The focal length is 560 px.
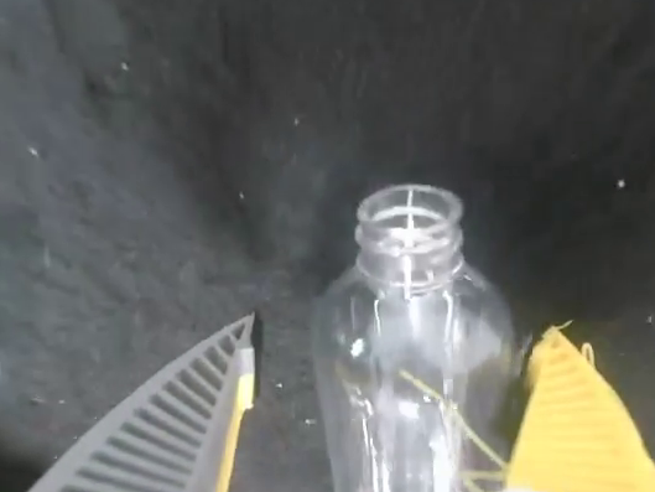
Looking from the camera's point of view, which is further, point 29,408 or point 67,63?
point 29,408

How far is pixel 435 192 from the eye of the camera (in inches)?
4.81

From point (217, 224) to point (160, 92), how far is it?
0.102 ft

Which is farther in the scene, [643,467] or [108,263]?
[108,263]

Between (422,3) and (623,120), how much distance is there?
0.049m

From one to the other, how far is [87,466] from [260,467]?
3.94 inches

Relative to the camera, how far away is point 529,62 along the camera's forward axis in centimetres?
11.2

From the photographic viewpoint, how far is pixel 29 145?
115mm

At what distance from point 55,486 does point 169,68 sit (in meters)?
0.075

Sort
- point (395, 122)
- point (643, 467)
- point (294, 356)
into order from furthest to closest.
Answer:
point (294, 356) → point (395, 122) → point (643, 467)

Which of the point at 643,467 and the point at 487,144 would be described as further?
the point at 487,144

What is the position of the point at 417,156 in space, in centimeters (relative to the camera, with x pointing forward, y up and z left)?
(12.1, 1.9, -1.9)

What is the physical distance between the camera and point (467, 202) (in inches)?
5.01

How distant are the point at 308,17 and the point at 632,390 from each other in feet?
0.444

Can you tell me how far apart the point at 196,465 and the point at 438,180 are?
75 mm

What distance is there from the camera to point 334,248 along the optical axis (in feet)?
0.433

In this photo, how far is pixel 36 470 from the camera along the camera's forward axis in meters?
0.171

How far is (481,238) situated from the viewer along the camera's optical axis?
0.132 m

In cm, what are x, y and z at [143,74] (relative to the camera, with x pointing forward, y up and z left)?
(10.9, 3.3, 3.6)

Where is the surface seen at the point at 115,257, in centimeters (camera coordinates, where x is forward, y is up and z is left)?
(13.0, -0.3, 4.9)

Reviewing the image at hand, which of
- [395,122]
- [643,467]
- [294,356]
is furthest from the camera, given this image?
[294,356]

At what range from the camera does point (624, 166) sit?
12.4 centimetres

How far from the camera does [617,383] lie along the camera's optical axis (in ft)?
0.525
